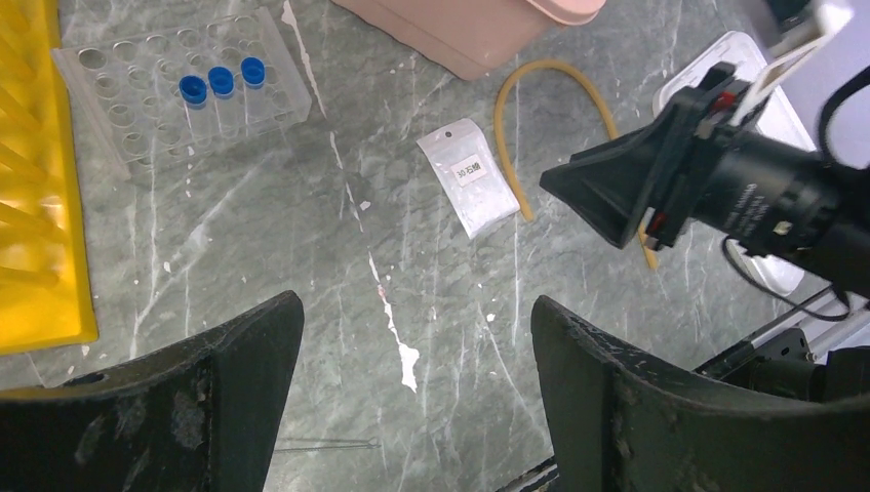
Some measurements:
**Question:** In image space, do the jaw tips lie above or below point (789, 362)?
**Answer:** The jaw tips appear above point (789, 362) in the camera image.

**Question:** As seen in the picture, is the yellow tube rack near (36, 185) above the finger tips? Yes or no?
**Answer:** Yes.

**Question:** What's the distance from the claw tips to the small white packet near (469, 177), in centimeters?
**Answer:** 25.1 centimeters from the fingertips.

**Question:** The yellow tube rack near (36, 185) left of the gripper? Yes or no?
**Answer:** Yes.

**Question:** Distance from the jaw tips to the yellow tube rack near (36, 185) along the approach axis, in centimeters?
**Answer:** That'd be 11.3 centimeters.

